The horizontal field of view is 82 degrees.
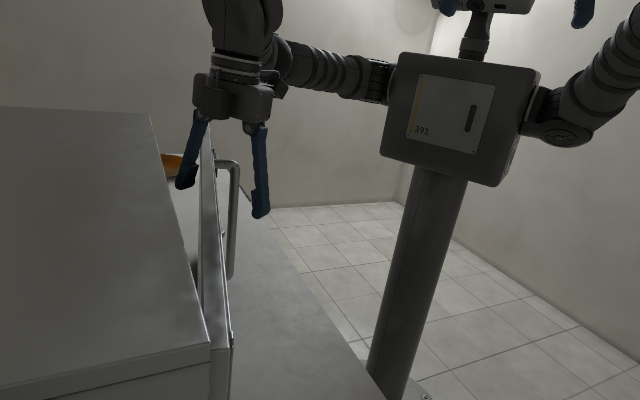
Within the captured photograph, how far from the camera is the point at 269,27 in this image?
45.5 centimetres

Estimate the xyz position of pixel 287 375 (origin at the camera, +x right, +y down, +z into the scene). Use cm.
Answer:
(-5.7, 31.0, 65.7)

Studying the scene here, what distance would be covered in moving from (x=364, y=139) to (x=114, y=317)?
3111 mm

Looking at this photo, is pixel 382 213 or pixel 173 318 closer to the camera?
pixel 173 318

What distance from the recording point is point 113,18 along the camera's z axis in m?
2.157

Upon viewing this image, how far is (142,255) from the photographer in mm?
307

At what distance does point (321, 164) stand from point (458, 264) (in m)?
1.336

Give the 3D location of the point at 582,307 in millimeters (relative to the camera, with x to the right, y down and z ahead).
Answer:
(1539, 630, 2182)

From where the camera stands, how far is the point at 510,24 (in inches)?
98.70

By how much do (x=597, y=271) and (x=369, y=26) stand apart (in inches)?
87.96

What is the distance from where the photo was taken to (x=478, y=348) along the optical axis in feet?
6.181

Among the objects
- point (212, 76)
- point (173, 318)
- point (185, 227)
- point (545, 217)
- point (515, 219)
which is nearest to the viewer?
point (173, 318)

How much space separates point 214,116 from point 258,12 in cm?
13.1

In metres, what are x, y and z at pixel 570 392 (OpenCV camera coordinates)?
(1.143, 0.878, 1.698)

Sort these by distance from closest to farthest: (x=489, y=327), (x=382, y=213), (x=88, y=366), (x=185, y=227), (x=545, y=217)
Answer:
(x=88, y=366), (x=185, y=227), (x=489, y=327), (x=545, y=217), (x=382, y=213)

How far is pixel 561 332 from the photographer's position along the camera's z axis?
2103 mm

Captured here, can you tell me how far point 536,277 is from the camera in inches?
95.45

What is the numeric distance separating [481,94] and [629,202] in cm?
169.4

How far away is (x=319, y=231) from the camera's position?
2.851 m

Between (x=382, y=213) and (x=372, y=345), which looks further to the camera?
(x=382, y=213)

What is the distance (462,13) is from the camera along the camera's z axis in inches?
112.51

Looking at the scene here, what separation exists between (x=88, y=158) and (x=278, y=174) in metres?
2.525

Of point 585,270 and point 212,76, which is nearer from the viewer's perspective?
point 212,76
